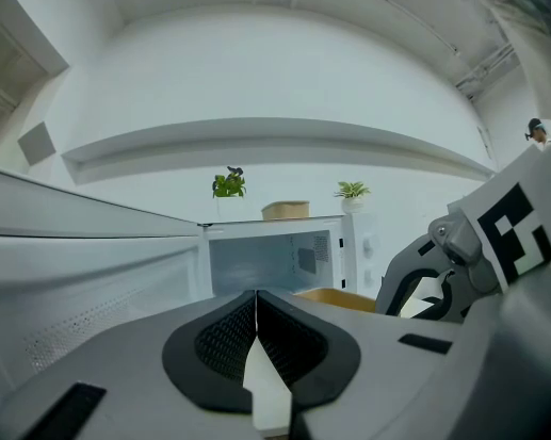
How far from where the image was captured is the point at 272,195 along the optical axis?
0.786 metres

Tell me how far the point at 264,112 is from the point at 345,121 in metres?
0.422

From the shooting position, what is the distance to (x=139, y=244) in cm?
9.8

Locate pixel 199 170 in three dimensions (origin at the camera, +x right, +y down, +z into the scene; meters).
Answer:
(-0.375, -0.245, 0.722)

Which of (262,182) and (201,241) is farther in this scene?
(262,182)

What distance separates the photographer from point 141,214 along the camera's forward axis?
10.0 cm

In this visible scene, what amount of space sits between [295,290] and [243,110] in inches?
29.58

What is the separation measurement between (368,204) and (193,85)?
45.41 inches

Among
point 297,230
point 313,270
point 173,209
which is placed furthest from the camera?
point 173,209

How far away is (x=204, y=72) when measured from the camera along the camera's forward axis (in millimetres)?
597

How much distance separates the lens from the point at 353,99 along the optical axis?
2.490 feet

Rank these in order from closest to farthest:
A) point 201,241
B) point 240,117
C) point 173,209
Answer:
point 201,241
point 240,117
point 173,209

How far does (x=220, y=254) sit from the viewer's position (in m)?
0.558

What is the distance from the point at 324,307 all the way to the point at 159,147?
0.986m

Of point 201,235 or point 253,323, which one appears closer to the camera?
point 253,323

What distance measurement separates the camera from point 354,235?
371 mm

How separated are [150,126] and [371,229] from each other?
3.048 ft

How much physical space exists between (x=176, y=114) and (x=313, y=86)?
727mm

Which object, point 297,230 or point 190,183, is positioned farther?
point 190,183

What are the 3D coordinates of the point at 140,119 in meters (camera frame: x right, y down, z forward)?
(-0.631, -0.475, 0.516)

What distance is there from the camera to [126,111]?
0.501 meters

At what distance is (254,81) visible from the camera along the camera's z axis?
64.3cm

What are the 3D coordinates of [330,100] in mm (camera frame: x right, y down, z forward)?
(314, -629, 720)
